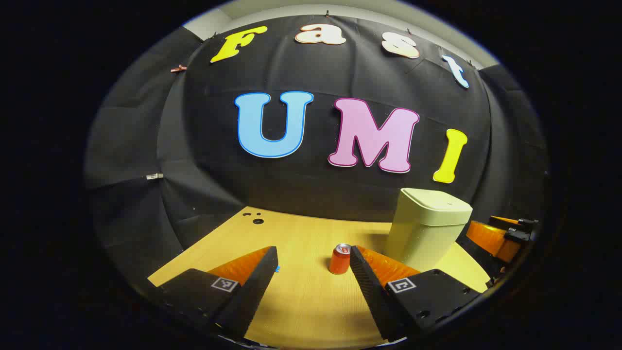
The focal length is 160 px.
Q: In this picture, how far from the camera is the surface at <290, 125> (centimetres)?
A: 57.4
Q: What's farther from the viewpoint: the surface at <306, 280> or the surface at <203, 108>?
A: surface at <203, 108>
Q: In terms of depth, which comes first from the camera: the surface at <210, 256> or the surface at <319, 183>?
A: surface at <210, 256>
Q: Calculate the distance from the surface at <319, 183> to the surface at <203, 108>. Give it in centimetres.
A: 72.0
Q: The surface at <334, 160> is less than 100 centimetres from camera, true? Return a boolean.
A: true
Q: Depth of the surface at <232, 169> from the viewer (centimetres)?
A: 66.6
